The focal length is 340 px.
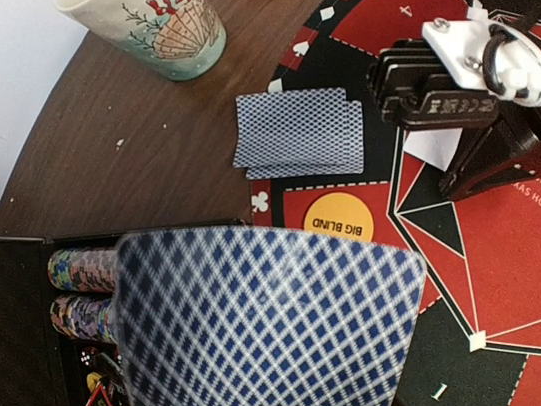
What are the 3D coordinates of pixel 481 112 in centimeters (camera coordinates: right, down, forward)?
(7.9, -3.5, 10.6)

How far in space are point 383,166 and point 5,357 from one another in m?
0.386

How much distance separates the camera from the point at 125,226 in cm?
29.1

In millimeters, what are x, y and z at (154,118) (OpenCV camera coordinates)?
(-109, -80, 298)

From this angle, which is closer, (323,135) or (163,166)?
(323,135)

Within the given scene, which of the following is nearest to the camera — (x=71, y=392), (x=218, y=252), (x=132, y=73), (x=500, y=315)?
(x=218, y=252)

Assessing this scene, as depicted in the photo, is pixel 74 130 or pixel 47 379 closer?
pixel 47 379

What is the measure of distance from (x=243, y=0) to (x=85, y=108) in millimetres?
209

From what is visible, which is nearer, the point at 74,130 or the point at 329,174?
the point at 329,174

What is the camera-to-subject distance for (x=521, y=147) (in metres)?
0.126

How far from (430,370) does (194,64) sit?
0.305m

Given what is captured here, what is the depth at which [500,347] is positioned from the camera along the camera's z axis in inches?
7.24

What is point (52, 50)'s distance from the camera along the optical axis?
1.112ft

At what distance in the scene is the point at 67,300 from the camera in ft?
0.842

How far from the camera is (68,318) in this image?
0.245m

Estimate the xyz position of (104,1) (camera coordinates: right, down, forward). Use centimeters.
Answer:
(-10.3, -12.4, 16.5)

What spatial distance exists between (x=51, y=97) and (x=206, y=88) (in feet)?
0.805

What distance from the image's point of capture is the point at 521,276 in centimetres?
18.7

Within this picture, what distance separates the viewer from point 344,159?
22.9cm

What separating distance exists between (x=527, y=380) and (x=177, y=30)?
36.9 centimetres

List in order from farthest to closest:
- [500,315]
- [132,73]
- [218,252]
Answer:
[132,73]
[500,315]
[218,252]

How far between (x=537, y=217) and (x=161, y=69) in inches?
12.67

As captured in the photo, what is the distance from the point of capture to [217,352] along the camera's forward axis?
54 mm
